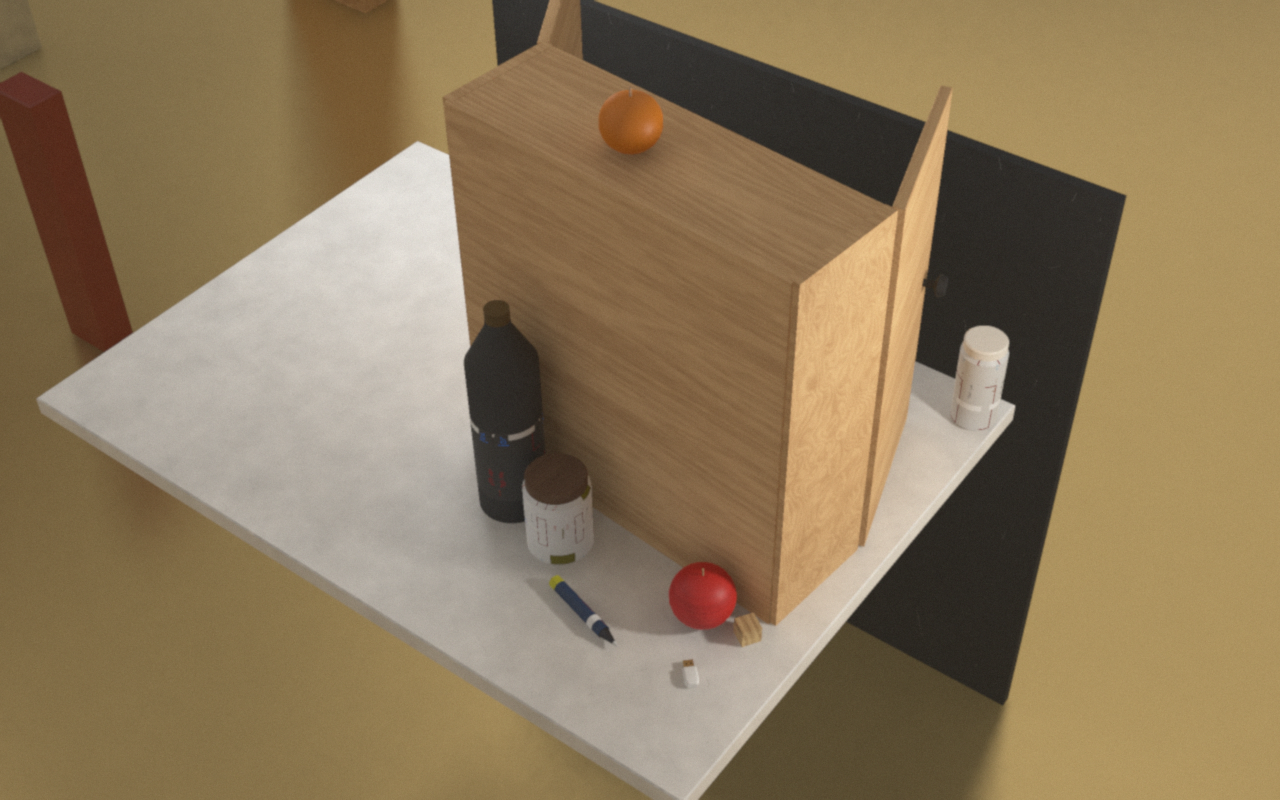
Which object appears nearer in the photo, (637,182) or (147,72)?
(637,182)

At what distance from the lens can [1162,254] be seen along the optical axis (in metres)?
3.837

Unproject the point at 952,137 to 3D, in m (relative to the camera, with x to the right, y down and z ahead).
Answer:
(0.436, -0.366, 2.251)

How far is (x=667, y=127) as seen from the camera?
173.7cm

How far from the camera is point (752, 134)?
247.1cm

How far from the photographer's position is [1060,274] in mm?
2262

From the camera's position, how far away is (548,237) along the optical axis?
1.780 metres

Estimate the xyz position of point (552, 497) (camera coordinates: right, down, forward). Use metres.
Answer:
(-0.102, 0.113, 1.875)

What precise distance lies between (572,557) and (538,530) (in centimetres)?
5.9

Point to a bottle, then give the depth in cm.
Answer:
(503, 412), 187.8 cm

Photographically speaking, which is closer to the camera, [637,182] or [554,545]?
[637,182]

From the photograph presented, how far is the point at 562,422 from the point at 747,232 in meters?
0.463

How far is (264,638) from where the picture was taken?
3017 millimetres

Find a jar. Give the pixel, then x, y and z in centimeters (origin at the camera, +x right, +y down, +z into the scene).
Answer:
(558, 508), at (-9.5, 12.7, 188.5)

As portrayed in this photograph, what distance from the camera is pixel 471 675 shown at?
6.059ft

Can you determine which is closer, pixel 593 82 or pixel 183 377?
pixel 593 82

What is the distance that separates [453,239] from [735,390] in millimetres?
870

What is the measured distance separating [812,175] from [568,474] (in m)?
0.474

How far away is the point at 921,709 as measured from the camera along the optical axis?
2881 mm
